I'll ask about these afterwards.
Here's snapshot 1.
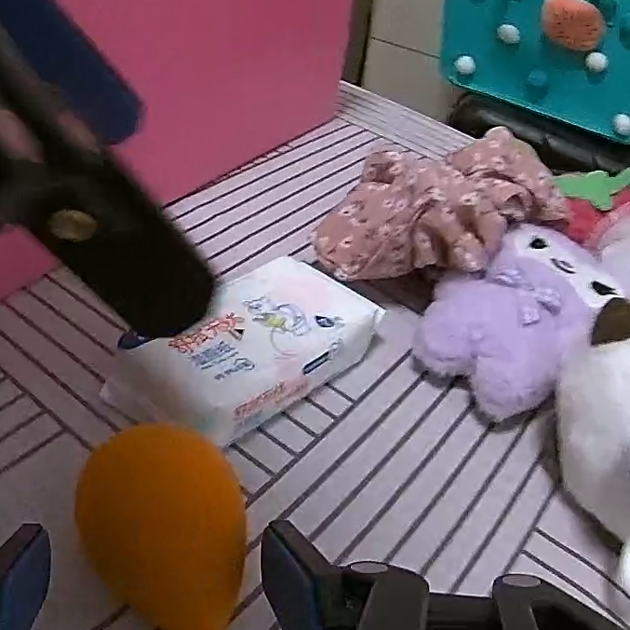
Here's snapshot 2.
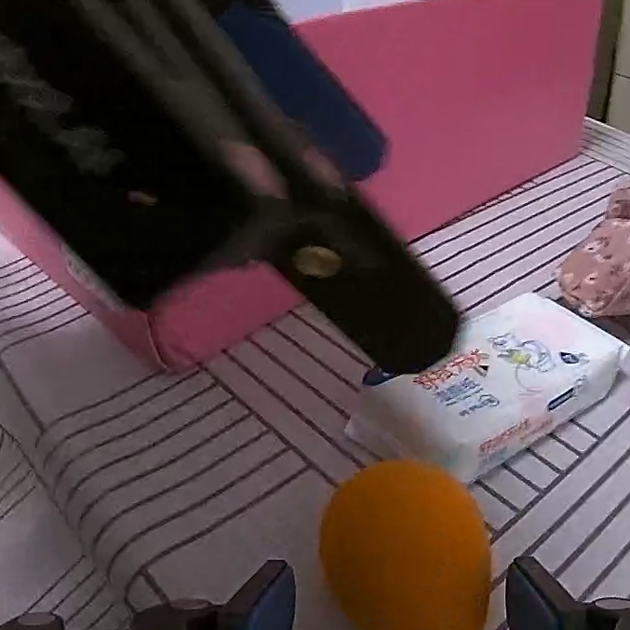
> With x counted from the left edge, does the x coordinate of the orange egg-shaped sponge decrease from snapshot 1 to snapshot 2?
no
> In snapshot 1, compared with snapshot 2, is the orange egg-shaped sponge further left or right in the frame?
left
